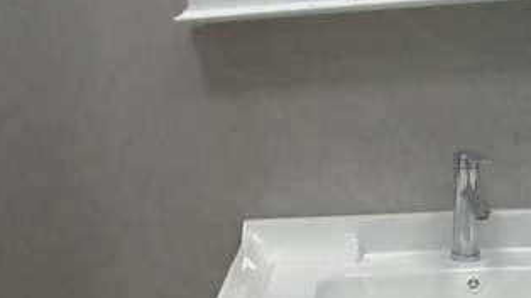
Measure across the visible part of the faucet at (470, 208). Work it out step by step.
True span ~ 18.5 cm
Edges: (469, 260), (472, 151)
Apparent span = sqrt((472 - 469)**2 + (260 - 151)**2) = 109 px
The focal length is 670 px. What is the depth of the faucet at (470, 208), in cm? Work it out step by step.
Distance = focal length * true span / apparent span = 670 * 18.5 / 109 = 113.7 cm
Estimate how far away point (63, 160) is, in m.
1.22
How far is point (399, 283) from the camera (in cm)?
106.9
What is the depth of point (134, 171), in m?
1.21
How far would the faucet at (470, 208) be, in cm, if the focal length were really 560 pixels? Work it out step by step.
Distance = focal length * true span / apparent span = 560 * 18.5 / 109 = 95.0 cm
